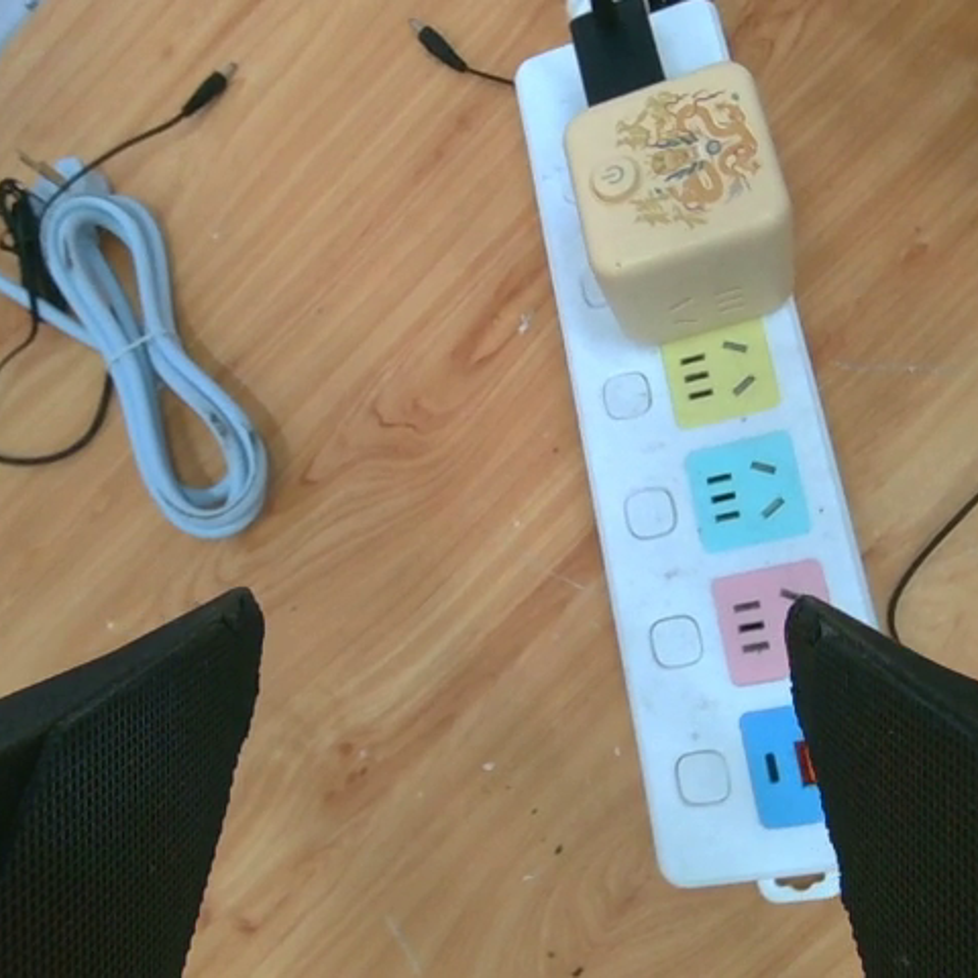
Which gripper side, right or left, should face away from the white plastic power strip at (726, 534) for a sideways push, as the camera sees it?
left

With y pointing up, when moving the mouse from the tan plug to the white plastic power strip, is the vertical offset positive or negative?
negative

Rotating the picture 90 degrees counterclockwise, which would sit farther right, the tan plug or the white plastic power strip?
the white plastic power strip

